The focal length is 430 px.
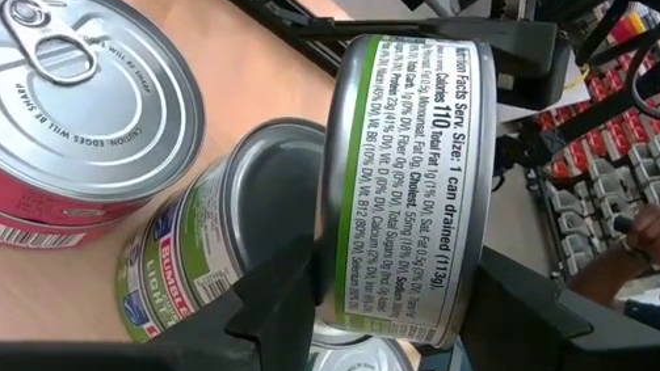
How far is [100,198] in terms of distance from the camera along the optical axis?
0.464ft

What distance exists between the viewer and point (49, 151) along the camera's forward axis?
0.14 meters

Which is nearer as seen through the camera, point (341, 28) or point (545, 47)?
point (545, 47)

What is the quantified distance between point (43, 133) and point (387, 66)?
11.4cm

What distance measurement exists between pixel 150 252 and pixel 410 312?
0.12m

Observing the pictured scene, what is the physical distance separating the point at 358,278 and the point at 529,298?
3.5 cm

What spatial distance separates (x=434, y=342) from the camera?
0.10m

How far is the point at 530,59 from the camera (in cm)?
21.5

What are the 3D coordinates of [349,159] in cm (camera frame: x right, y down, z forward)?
(0.4, -0.5, 8.8)

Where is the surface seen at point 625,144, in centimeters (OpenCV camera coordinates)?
(236.4, -32.5, 332.5)

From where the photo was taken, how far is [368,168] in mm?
87

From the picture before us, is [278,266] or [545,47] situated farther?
[545,47]

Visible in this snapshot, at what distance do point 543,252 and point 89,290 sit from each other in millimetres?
3578

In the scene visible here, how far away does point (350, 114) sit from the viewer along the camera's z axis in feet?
0.29

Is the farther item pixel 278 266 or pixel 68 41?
pixel 68 41

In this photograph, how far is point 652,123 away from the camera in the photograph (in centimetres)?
321.0

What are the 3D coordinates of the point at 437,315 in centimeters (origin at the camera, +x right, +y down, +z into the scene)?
(2.4, 2.8, 9.2)

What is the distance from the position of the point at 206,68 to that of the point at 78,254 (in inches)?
13.59

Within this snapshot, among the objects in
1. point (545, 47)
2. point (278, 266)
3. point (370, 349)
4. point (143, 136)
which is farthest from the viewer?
point (370, 349)

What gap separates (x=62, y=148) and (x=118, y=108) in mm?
26

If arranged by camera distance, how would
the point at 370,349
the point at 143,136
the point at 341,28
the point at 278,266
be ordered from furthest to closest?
the point at 341,28
the point at 370,349
the point at 143,136
the point at 278,266

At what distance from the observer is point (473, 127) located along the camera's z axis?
0.284 ft

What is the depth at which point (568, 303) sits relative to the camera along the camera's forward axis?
0.219 ft
